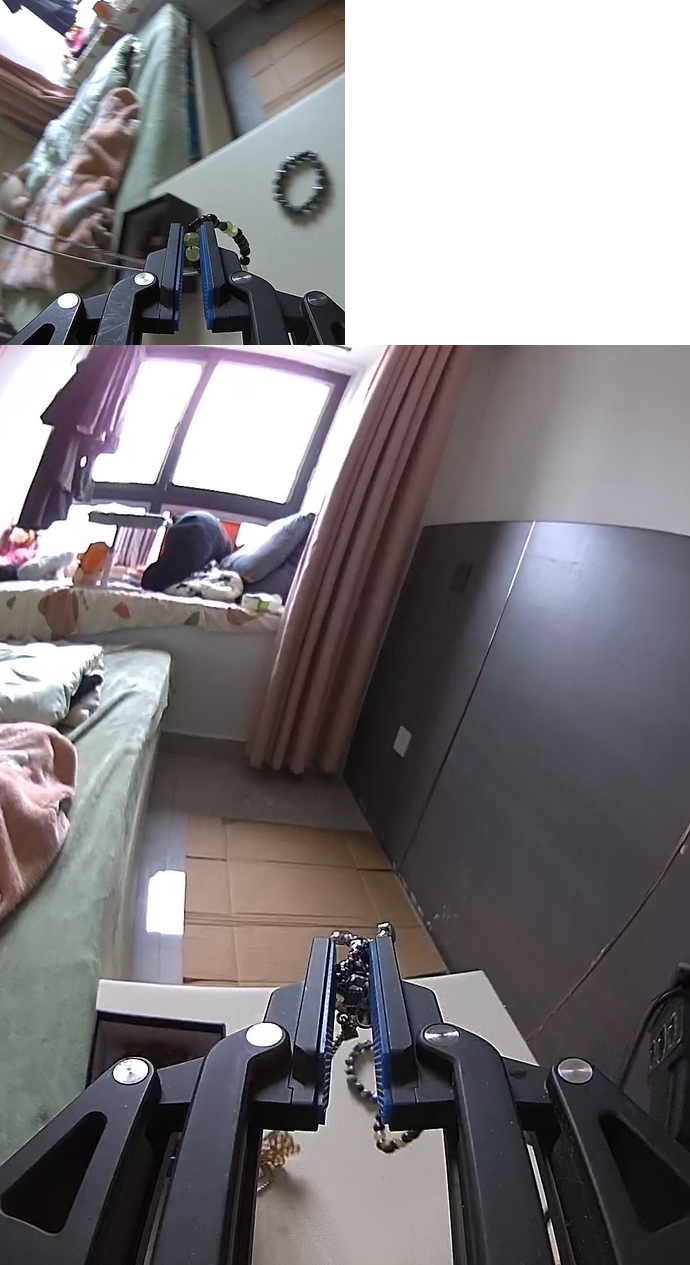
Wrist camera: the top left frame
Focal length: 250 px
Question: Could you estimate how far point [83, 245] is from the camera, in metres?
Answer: 0.442

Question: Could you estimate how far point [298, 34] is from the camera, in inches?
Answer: 37.6

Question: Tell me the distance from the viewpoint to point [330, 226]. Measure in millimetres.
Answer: 190

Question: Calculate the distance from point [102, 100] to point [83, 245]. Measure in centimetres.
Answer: 58.3

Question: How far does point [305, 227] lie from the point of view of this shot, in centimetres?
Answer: 21.1

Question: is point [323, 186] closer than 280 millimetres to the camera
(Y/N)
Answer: Y

